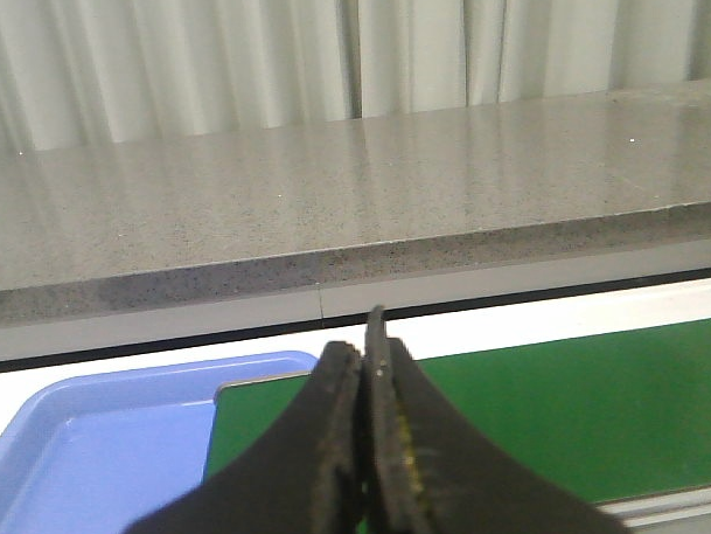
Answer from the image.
- What's the camera depth reading for the point at 185,20?
- I'd estimate 107.1 centimetres.
- Give me the direct distance from the point at 185,20 to the point at 315,355.
- Estimated: 78.6 centimetres.
- Please report the distance between the lens and the point at 581,406.
- The camera is 38.8 centimetres from the point at 581,406.
- Can you tell me whether the point at 308,19 or the point at 320,528 is closer to the camera?
- The point at 320,528 is closest.
